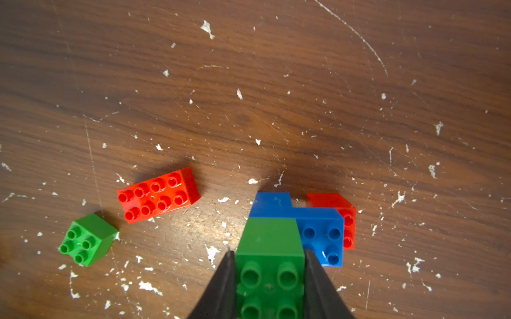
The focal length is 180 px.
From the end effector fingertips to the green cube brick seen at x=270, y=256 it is 2.3 cm.
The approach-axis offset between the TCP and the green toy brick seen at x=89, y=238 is 5.5 cm.
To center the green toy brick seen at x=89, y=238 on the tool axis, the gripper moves 16.4 cm left and 4.7 cm down.
